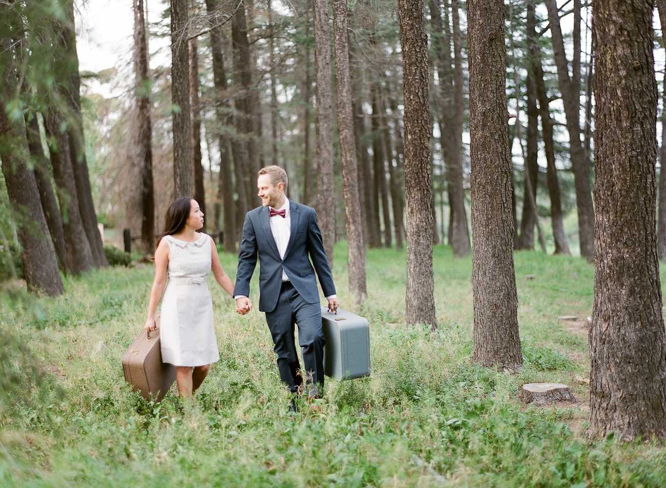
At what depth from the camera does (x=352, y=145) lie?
1399cm

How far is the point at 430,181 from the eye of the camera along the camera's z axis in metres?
9.64

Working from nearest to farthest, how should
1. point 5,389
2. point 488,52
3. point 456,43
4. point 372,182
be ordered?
1. point 5,389
2. point 488,52
3. point 456,43
4. point 372,182

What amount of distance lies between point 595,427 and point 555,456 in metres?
1.12

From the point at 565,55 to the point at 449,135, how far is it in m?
6.18

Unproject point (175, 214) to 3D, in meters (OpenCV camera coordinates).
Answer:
(-1.47, -0.28, 6.21)

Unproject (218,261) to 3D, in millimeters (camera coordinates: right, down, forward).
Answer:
(-1131, 170, 6562)

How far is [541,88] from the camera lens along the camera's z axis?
2717 cm

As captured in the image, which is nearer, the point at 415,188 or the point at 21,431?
the point at 21,431

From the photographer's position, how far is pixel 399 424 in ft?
17.7

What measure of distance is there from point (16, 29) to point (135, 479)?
10.3ft

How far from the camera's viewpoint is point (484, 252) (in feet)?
26.0

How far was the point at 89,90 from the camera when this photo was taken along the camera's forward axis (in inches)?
750

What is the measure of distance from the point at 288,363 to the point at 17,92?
3.25 meters

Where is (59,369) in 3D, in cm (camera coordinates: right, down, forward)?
(-343, 157, 831)

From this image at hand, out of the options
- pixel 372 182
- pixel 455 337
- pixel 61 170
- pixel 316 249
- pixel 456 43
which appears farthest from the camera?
pixel 372 182

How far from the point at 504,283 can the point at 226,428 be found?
157 inches

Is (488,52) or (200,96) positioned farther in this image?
(200,96)

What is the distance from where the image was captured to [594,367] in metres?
5.60

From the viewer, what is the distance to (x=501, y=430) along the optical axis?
4984mm

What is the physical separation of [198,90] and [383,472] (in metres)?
22.2

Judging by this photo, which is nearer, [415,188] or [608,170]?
[608,170]

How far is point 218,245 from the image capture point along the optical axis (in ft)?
114
